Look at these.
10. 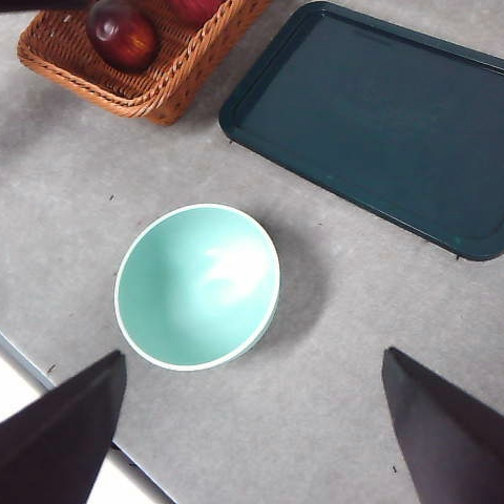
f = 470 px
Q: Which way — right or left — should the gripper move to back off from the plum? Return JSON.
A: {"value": "right"}
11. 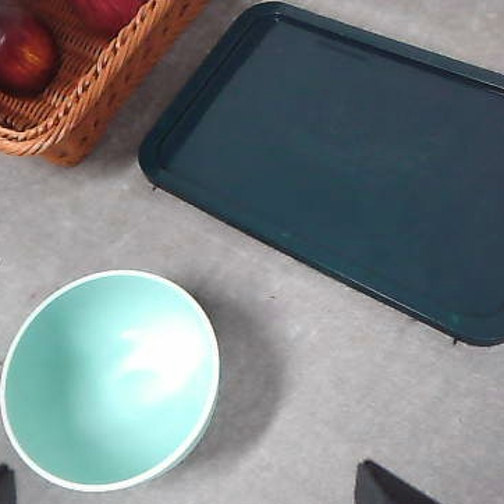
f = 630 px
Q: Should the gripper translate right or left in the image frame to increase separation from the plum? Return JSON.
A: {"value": "right"}
